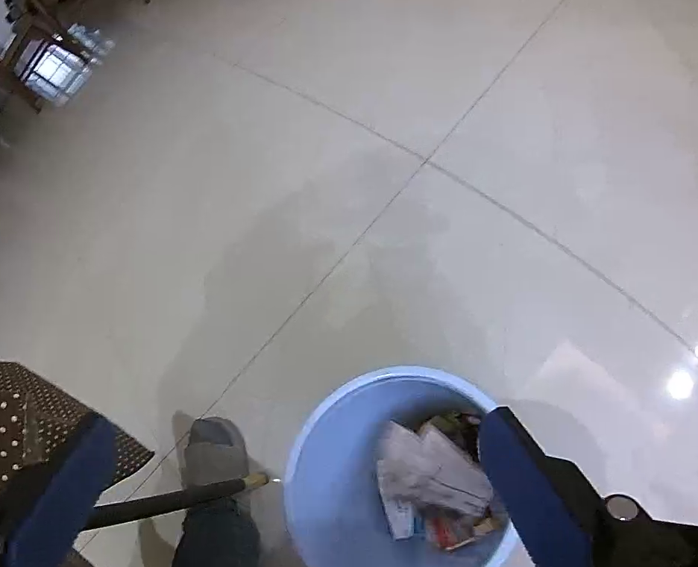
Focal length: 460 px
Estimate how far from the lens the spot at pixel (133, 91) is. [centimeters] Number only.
166.5
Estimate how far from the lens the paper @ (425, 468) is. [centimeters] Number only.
54.7
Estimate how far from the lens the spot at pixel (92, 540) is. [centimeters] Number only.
90.5
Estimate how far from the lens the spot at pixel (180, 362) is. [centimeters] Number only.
97.6
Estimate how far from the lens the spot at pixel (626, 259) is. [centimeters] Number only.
64.9
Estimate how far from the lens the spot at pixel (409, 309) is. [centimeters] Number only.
79.0
